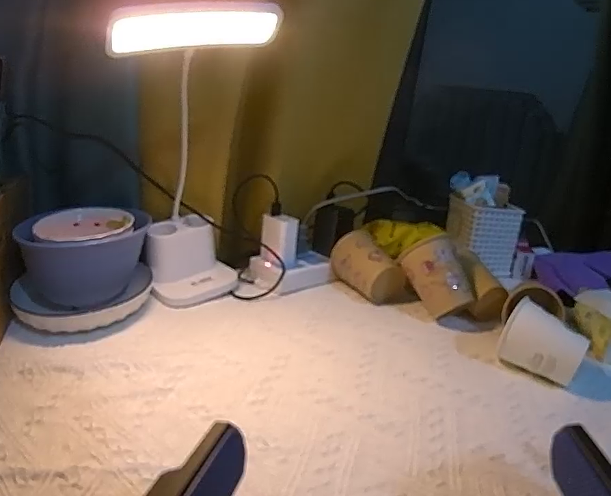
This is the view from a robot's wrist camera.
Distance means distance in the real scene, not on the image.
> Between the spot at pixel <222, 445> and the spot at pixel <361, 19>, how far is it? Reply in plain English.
Around 60.9 centimetres, point to point.
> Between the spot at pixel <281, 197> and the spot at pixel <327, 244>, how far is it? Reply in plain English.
Around 9.4 centimetres, point to point.
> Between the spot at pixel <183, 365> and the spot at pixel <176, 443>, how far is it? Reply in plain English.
Around 10.0 centimetres, point to point.
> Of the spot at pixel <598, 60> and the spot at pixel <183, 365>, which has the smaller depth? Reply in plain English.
That's the spot at pixel <183, 365>.
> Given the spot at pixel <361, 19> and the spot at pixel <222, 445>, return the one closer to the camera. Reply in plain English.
It looks like the spot at pixel <222, 445> is nearer.
